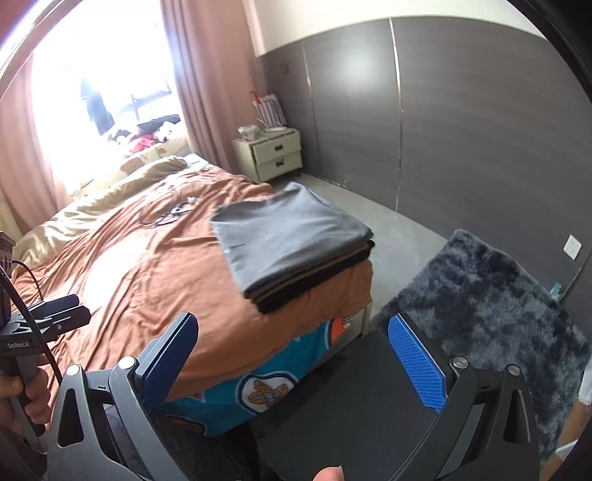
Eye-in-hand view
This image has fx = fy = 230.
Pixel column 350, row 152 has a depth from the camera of 167 centimetres.
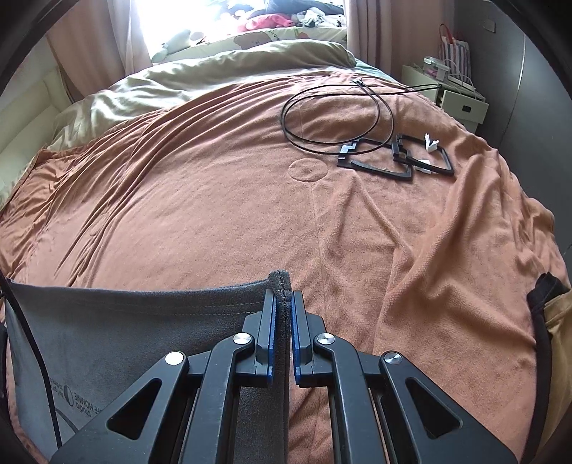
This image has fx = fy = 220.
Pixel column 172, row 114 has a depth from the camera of 42 centimetres.
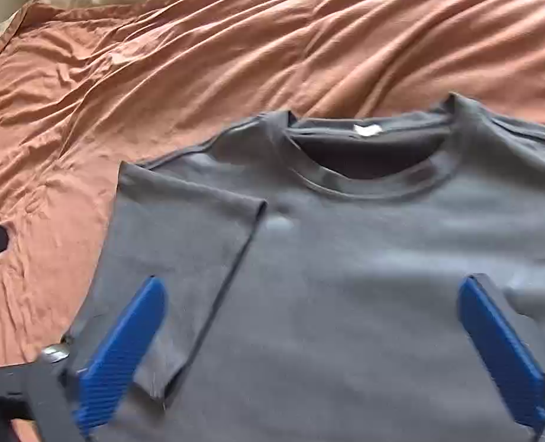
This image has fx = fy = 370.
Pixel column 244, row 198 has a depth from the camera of 34 centimetres.
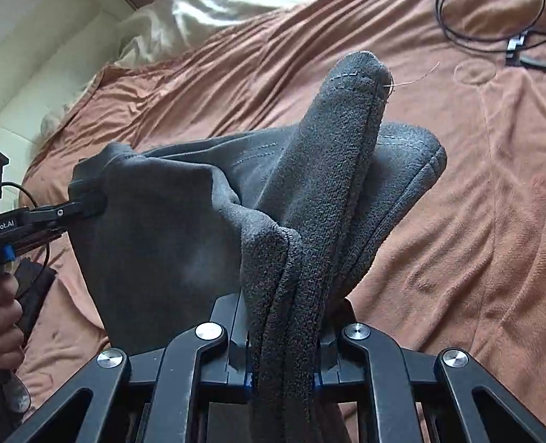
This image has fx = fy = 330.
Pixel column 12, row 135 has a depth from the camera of 100 centimetres.
